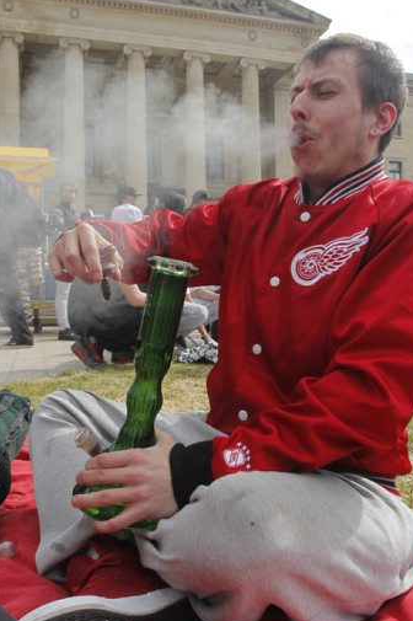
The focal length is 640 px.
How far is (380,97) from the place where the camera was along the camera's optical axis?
5.35ft

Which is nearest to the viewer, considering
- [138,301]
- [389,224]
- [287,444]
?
[287,444]

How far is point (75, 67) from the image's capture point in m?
27.7

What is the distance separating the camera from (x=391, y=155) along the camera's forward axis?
3960 centimetres

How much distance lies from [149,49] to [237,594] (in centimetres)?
3087

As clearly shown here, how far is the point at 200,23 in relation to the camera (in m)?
30.1

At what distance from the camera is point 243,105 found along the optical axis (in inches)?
1223

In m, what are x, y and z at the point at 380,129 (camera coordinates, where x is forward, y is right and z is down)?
(1.65, 0.45, -0.47)

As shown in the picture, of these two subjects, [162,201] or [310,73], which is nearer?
[310,73]

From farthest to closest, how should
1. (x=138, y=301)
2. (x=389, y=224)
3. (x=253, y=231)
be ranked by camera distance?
(x=138, y=301)
(x=253, y=231)
(x=389, y=224)

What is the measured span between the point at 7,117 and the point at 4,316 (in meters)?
21.7

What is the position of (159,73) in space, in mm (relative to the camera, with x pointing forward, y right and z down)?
(31516, -2356, -11813)

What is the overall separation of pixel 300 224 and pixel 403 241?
0.29 m

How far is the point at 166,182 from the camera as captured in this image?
32.0 metres

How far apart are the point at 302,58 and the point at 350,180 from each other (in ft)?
1.24

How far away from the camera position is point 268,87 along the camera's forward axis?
111 ft

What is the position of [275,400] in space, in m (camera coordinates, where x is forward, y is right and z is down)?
(1.55, 0.17, 0.21)

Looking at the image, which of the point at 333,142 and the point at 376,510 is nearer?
the point at 376,510

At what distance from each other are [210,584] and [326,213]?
89 cm

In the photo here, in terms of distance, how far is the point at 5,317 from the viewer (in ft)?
25.4

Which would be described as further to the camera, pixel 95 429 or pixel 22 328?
pixel 22 328

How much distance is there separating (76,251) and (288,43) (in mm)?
32809

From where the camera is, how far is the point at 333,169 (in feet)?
5.37
